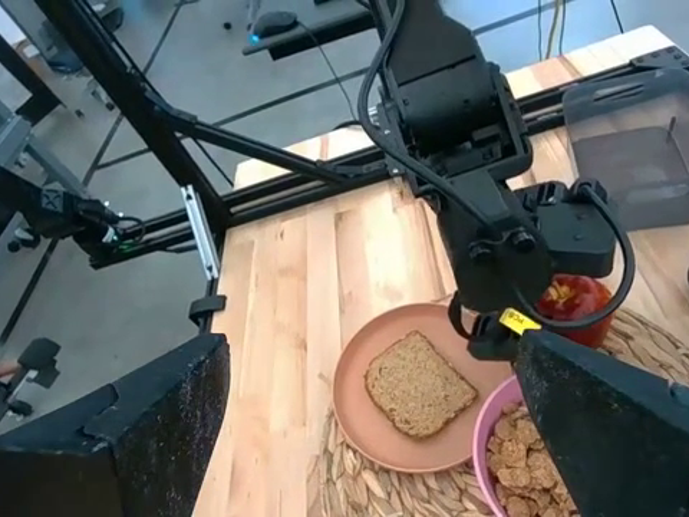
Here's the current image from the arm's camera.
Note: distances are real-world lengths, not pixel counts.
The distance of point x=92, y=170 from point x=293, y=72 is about 154 cm.
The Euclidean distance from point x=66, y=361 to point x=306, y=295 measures 189 cm.
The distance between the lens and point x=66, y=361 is 205 cm.
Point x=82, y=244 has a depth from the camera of 81 cm.
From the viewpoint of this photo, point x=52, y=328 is 225 cm away.
